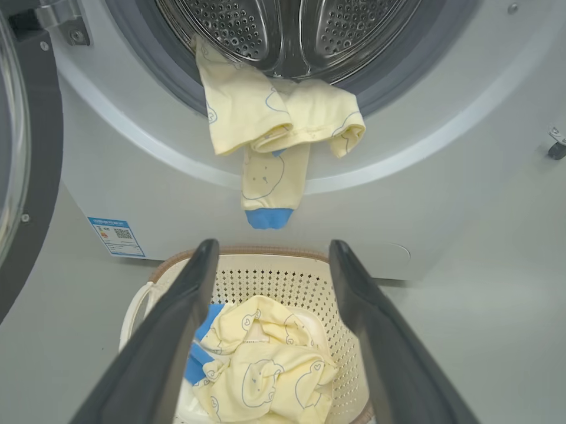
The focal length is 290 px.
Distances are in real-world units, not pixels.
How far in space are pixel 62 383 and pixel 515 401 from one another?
27.30 inches

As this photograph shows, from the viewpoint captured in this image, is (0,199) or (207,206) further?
(207,206)

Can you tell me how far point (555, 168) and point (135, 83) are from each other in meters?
1.146

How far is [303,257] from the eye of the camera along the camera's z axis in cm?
42.8

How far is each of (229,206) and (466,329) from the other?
0.464 metres

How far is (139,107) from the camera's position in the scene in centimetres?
31.6

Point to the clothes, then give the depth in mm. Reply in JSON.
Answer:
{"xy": [262, 364], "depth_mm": 401}

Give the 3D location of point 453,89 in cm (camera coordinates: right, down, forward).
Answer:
(17.3, -12.4, 29.0)

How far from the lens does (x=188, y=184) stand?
1.237ft

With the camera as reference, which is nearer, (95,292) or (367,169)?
(367,169)

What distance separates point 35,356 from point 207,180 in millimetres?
400

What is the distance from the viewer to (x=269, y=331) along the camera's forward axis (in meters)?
0.467

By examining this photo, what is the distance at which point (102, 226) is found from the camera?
0.457 meters

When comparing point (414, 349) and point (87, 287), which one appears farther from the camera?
point (87, 287)

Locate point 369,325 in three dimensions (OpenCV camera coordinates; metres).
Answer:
(0.021, 0.028, 0.072)

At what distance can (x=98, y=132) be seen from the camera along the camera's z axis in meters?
0.321

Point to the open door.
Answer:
[36,147]

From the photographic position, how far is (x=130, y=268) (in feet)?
1.777

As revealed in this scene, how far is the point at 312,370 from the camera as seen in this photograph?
402 mm
